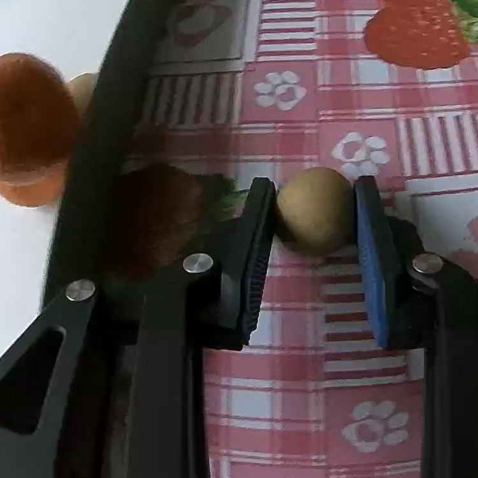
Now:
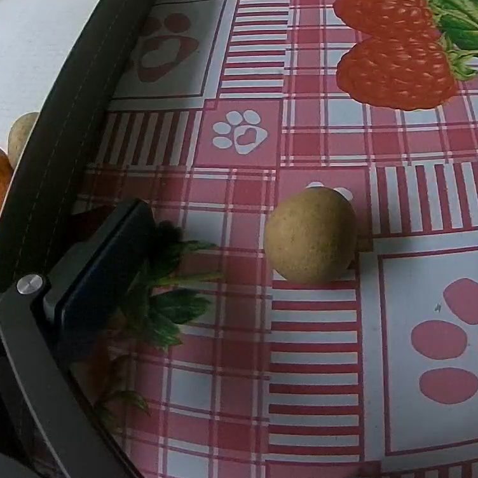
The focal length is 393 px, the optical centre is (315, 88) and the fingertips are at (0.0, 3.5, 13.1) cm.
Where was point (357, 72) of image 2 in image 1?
[382, 36]
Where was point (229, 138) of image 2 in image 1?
[271, 97]
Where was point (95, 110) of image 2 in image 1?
[139, 75]
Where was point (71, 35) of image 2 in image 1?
[116, 4]
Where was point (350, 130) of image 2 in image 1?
[379, 87]
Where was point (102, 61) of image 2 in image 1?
[145, 27]
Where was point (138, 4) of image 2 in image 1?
out of view
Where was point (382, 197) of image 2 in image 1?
[411, 144]
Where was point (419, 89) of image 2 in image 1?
[436, 51]
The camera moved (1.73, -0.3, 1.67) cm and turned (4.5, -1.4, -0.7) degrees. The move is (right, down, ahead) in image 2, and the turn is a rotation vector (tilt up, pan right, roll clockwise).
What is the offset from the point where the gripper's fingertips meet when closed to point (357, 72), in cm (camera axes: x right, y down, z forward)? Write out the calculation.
Match in image 1: (382, 36)
Lens distortion: small
With the camera's turn undone = (382, 36) rotated by (-4.5, 1.4, 0.7) degrees = (392, 68)
Shift in x = 392 - 357 = 35 px
Pixels from centre = 392 - 315 = 77 px
Depth = (focal length * move right - pixels from centre * move ahead) / shift = (393 * 1.73 - 77 * 1.67) / 35 = (679.89 - 128.59) / 35 = 551.3 / 35 = 15.8 cm
Right of the camera = (x - centre x) * depth / focal length = (357 - 315) * 15.8 / 393 = 1.7 cm
Down from the camera = (y - centre y) * depth / focal length = (72 - 88) * 15.8 / 393 = -0.6 cm
From the fingertips = (right, down, depth) - fingertips = (1.7, -0.6, 15.8) - (0.0, 3.5, 13.1) = (1.7, -4.1, 2.7) cm
Between the fingers? no
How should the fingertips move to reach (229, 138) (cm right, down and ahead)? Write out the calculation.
Match in image 1: (271, 97)
Lens distortion: small
With the camera's turn undone = (271, 97) rotated by (-4.5, 1.4, 0.7) degrees = (280, 127)
Shift in x = 280 - 229 = 51 px
Pixels from centre = 280 - 315 = -35 px
Depth = (focal length * move right - pixels from centre * move ahead) / shift = (393 * 1.73 - (-35) * 1.67) / 51 = (679.89 - (-58.45)) / 51 = 738.34 / 51 = 14.5 cm
Right of the camera = (x - centre x) * depth / focal length = (229 - 315) * 14.5 / 393 = -3.2 cm
Down from the camera = (y - centre y) * depth / focal length = (138 - 88) * 14.5 / 393 = 1.8 cm
From the fingertips = (right, down, depth) - fingertips = (-3.2, 1.8, 14.5) - (0.0, 3.5, 13.1) = (-3.2, -1.7, 1.4) cm
Between the fingers? no
